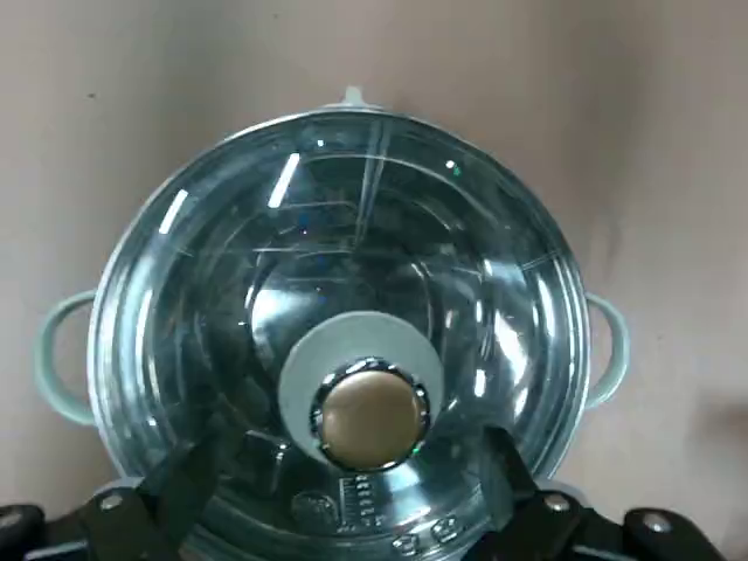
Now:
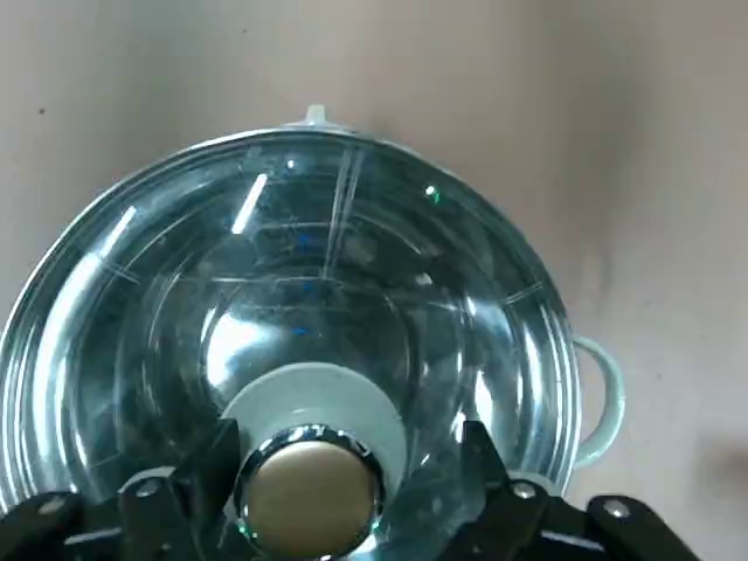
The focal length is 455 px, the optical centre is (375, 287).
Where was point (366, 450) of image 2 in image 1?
[415, 381]
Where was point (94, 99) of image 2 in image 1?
[140, 86]
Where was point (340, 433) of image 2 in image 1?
[391, 366]
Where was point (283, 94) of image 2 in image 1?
[313, 78]
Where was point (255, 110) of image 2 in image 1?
[287, 93]
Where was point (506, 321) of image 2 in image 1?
[524, 284]
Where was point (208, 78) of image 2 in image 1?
[244, 64]
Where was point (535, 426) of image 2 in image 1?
[550, 373]
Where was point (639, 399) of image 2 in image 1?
[643, 358]
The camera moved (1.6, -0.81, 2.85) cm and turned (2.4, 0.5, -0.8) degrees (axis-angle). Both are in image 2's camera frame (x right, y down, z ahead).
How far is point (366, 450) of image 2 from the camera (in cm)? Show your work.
Match in image 1: (415, 381)
Lens distortion: small
Corrected for the turn = (415, 381) rotated by (-2.4, -0.5, 0.8) degrees = (410, 402)
Shift in y = 402 - 450 = -48 px
Pixels from centre = 402 - 287 = 115 px
Depth = (focal length · move down - pixels from centre · move ahead) / shift = (455 · (-0.81) - 115 · 2.85) / (-48) = (-368.55 - 327.75) / (-48) = -696.3 / (-48) = 14.5 cm
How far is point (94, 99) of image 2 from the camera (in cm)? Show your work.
Match in image 1: (140, 86)
Lens distortion: small
Corrected for the turn = (140, 86) rotated by (-2.4, -0.5, 0.8) degrees = (142, 104)
Shift in x = 142 - 94 = 48 px
Pixels from centre = 142 - 375 = -233 px
Depth = (focal length · move right - pixels from centre · move ahead) / shift = (455 · 1.6 - (-233) · 2.85) / 48 = (728 - (-664.05)) / 48 = 1392.05 / 48 = 29.0 cm
